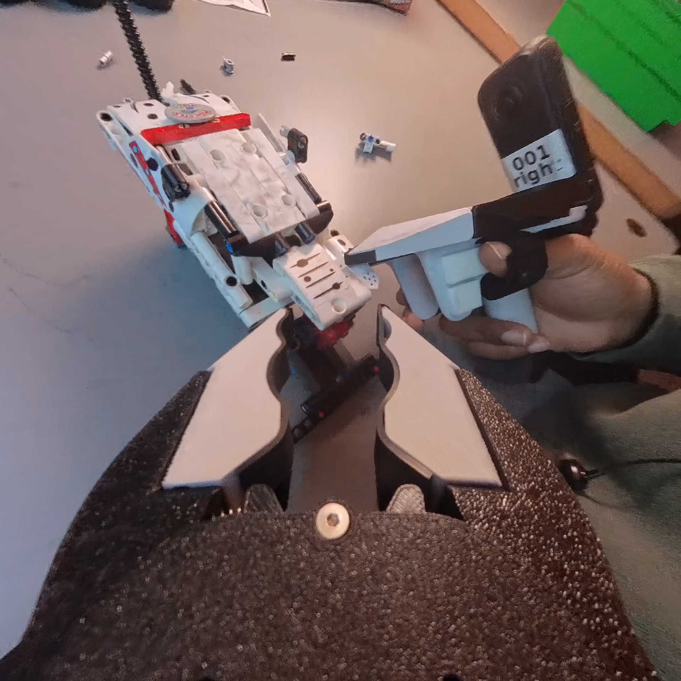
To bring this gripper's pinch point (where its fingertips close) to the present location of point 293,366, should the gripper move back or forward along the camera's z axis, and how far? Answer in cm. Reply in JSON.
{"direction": "forward", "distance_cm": 4.1}

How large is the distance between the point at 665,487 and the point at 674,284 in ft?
0.441

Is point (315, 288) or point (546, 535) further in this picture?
point (315, 288)

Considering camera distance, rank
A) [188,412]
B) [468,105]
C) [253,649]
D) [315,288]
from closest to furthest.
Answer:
[253,649], [188,412], [315,288], [468,105]

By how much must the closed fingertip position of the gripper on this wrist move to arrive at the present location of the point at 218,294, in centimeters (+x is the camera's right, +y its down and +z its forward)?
(-8.4, -1.7, 4.4)

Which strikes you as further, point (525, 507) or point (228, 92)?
point (228, 92)

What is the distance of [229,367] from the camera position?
0.312 feet

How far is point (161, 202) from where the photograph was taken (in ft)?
0.464

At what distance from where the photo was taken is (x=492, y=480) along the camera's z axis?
6.3 centimetres

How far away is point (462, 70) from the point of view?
0.456m

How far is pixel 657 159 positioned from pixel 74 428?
816 mm

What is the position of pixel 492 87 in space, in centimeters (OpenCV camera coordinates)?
(9.8, -16.3, 18.4)

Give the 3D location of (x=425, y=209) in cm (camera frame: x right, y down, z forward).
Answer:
(8.8, -13.7, 29.8)

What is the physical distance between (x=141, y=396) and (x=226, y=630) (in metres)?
0.155

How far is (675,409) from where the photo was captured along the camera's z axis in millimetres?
158

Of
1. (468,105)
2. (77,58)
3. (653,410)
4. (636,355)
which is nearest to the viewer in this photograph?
(653,410)

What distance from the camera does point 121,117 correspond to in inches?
5.26

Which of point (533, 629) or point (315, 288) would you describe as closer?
point (533, 629)

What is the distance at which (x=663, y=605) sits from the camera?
0.344ft

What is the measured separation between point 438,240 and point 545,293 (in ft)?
0.324

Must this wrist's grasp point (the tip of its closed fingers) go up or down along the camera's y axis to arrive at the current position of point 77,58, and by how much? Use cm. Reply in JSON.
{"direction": "up", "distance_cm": 21.7}

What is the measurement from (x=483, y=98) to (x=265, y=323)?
21.4 cm

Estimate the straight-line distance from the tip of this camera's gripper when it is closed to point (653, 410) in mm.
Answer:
192

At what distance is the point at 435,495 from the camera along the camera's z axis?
6.4 cm

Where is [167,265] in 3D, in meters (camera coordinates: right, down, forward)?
(-0.117, -0.051, 0.194)

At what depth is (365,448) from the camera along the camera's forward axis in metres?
0.188

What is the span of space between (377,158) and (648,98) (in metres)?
0.554
